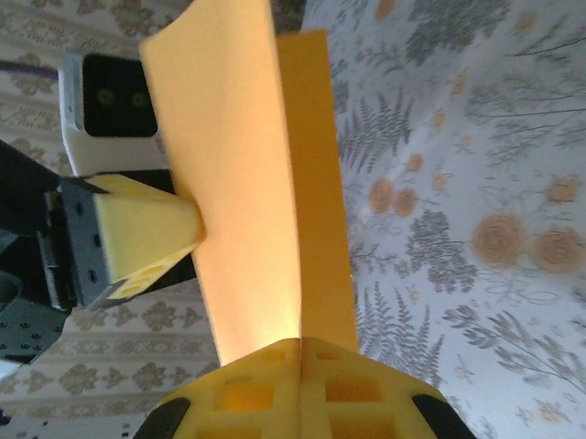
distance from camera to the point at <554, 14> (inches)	9.6
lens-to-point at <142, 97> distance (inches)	7.6
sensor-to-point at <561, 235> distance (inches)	8.7
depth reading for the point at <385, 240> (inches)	14.6
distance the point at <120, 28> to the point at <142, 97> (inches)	22.2
